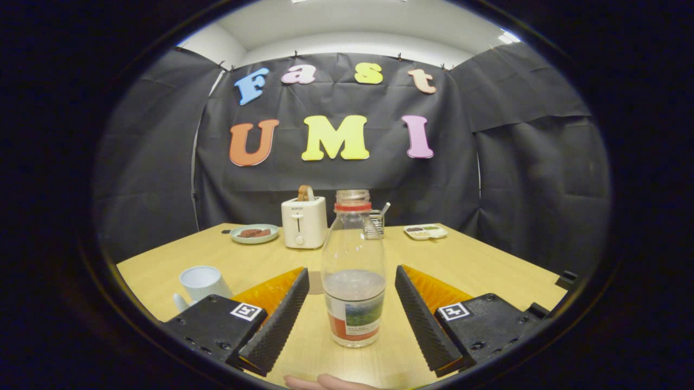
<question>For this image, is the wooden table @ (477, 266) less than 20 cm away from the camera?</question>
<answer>no</answer>
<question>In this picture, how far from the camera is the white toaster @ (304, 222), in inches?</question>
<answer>That's 19.9 in.</answer>
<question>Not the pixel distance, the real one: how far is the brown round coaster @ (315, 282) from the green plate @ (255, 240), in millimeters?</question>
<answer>Best guess: 320 mm.</answer>
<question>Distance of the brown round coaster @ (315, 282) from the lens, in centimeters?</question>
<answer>Looks like 31.6 cm.</answer>
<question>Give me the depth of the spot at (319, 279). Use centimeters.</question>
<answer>Approximately 33.0 cm.</answer>
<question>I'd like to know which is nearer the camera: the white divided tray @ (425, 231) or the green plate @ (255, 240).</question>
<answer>The green plate, I think.</answer>
